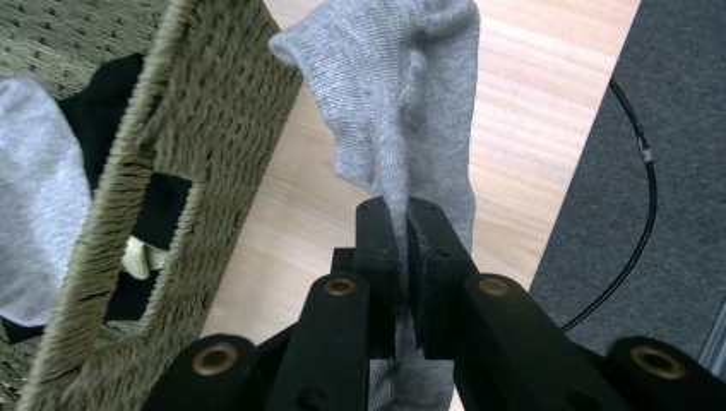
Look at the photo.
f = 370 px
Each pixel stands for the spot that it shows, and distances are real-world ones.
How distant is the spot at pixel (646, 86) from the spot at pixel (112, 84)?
approximately 1023 mm
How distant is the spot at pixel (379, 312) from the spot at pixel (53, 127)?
approximately 247 mm
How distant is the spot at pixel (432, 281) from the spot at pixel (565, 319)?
approximately 945 mm
